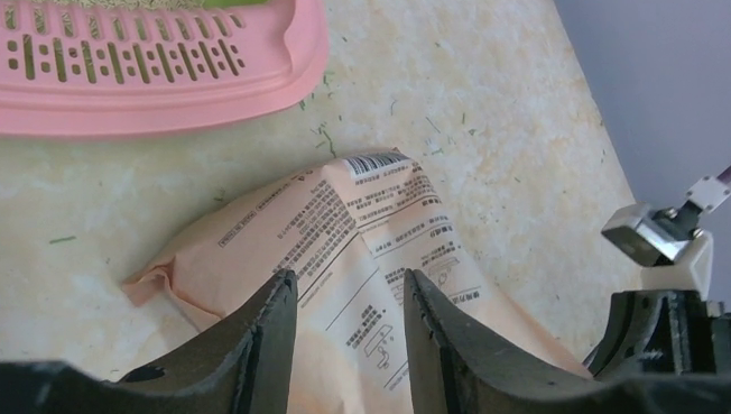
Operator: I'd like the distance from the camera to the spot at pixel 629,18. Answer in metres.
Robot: Approximately 0.760m
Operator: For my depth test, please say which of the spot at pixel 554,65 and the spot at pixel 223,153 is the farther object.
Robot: The spot at pixel 554,65
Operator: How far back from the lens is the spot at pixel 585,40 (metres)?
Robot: Approximately 0.801m
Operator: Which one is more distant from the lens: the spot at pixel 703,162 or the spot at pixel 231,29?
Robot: The spot at pixel 703,162
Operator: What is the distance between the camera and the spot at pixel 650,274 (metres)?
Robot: Approximately 0.329m
